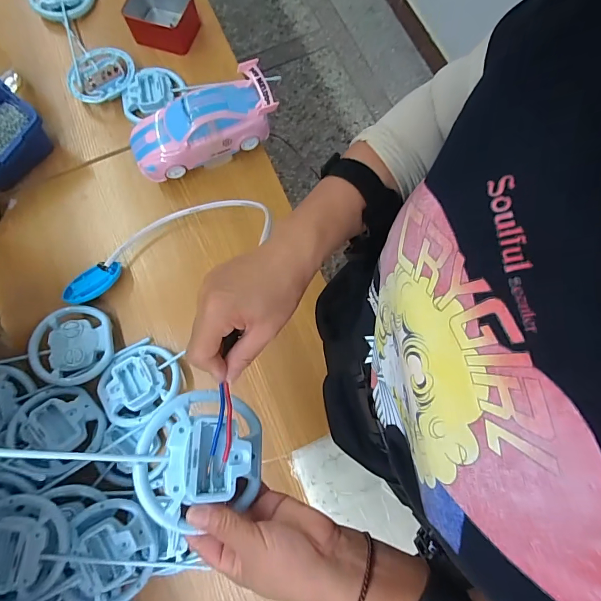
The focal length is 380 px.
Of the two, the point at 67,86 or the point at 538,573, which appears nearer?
the point at 538,573

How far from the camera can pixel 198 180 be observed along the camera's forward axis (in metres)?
0.564

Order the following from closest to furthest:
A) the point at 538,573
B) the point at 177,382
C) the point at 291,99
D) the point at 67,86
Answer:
the point at 538,573 → the point at 177,382 → the point at 67,86 → the point at 291,99

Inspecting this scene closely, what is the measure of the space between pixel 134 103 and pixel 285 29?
1066 mm

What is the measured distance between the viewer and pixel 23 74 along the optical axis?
61.3 centimetres

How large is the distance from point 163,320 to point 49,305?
19.4 cm

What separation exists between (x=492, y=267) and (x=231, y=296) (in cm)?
17.0

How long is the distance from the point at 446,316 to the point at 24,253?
2.055ft

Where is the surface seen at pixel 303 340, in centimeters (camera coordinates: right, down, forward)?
(0.3, 5.5, 52.1)

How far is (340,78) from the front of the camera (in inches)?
54.68

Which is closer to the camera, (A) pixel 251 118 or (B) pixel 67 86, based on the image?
(A) pixel 251 118

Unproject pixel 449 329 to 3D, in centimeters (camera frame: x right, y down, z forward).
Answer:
(7.0, 1.4, 17.9)

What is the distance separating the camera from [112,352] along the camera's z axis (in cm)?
50.6

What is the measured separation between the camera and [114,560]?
409mm

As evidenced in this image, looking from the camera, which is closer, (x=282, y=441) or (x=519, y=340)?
(x=519, y=340)

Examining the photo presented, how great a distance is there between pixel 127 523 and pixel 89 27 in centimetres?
72.6

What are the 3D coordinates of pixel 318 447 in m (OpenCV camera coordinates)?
(0.024, 0.190, 0.495)

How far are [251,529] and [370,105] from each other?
1.434 m

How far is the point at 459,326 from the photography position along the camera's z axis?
6.92 inches

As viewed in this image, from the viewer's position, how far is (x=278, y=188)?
554 mm

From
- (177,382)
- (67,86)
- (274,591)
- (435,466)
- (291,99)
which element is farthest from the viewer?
(291,99)

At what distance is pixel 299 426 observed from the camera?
50.3cm

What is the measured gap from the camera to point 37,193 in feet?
1.879
